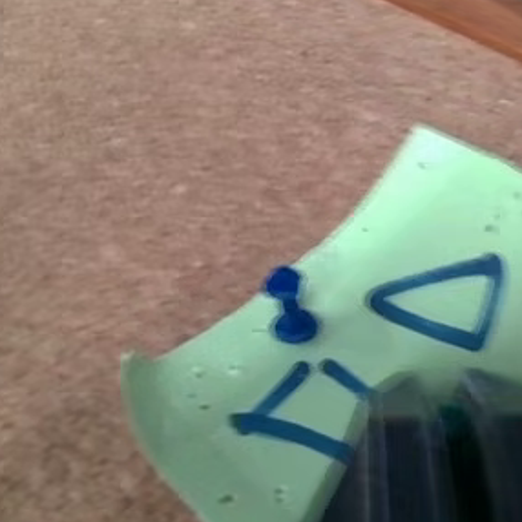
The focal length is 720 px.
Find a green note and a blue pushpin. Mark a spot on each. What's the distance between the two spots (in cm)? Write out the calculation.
Green note: pixel (409, 353), depth ≈ 11.0 cm
Blue pushpin: pixel (291, 305), depth ≈ 10.9 cm
Difference in the image plane ≈ 1.9 cm
Depth difference = 11.0 − 10.9 = 0.1 cm
Total distance = √(difference in the image plane² + depth difference²) = √(1.9² + 0.1²) = 1.9 cm
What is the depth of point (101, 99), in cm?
15.5
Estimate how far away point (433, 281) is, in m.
0.12
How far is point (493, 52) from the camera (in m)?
0.15
